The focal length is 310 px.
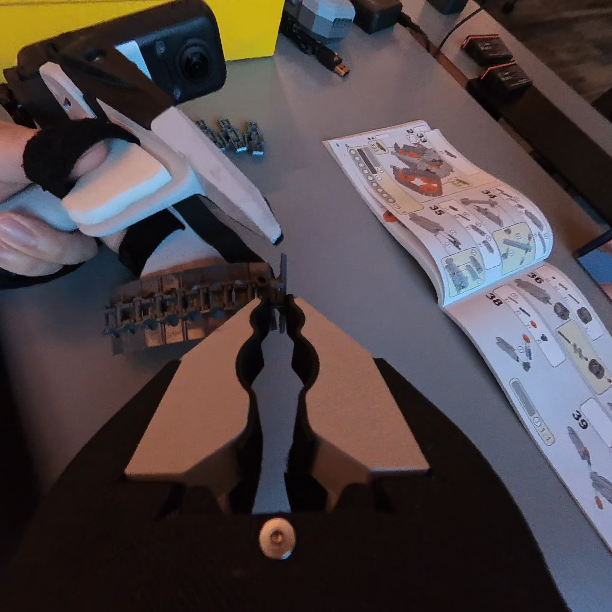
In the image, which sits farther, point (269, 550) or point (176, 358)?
point (176, 358)

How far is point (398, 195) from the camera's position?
27.9cm

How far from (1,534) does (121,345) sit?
9.0cm

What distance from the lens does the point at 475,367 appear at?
23.0 cm

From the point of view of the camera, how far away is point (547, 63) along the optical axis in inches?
89.83

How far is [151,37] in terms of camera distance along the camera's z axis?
173 mm

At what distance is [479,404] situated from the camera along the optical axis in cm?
21.7

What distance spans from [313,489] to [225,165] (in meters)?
0.167

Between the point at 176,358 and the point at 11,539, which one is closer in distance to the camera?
the point at 11,539

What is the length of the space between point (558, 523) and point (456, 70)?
0.483 meters

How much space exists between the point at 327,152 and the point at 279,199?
78mm

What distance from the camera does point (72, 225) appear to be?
15.2cm

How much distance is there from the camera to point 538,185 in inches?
13.62

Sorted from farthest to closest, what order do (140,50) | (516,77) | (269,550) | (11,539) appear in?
(516,77)
(140,50)
(11,539)
(269,550)

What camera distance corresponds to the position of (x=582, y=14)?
9.212ft

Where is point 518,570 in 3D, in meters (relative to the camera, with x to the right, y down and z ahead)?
(0.034, 0.043, 0.050)

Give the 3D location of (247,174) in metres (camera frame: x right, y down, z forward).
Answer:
(-0.051, -0.107, 0.259)

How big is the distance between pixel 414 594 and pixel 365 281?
0.681 ft

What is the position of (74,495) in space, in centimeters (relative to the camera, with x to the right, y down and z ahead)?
(-4.6, 3.7, 5.4)

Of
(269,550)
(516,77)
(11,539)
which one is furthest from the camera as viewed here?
(516,77)

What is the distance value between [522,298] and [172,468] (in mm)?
282

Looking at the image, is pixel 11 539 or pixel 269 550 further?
pixel 11 539

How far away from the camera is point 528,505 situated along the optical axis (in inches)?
7.64
